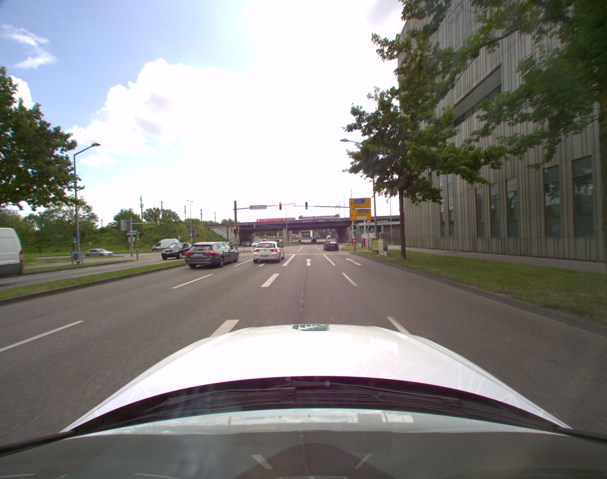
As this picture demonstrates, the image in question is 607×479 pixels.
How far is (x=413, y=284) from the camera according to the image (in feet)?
24.6

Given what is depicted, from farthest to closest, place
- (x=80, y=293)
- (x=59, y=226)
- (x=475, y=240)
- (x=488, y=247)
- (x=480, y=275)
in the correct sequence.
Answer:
(x=59, y=226), (x=475, y=240), (x=488, y=247), (x=480, y=275), (x=80, y=293)

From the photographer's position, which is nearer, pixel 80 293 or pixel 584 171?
pixel 80 293

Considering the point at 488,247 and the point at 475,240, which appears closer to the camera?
the point at 488,247

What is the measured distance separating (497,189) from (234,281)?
17.5 metres

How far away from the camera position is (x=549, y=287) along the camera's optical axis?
5.72 metres

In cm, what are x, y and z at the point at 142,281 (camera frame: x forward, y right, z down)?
(865, -629, 162)

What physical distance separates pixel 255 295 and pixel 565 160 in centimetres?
1584

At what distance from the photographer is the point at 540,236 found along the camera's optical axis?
41.0ft

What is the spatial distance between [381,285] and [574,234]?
11.0 meters

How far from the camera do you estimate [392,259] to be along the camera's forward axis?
1412cm

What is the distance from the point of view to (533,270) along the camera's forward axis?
853cm

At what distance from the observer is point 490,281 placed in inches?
262

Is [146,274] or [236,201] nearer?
[146,274]

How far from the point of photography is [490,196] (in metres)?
15.8

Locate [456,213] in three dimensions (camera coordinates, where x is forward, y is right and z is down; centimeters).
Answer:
(1942, 1273, -204)

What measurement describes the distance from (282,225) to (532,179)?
60991mm

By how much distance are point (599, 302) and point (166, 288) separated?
10527 millimetres

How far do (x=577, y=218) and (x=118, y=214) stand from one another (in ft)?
247

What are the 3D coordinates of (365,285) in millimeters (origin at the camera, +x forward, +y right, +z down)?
(7360, 1872, 1529)

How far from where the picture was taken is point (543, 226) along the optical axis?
40.5 ft

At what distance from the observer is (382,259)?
1457 cm

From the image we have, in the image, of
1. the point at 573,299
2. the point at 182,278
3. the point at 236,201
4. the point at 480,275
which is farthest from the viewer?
the point at 236,201
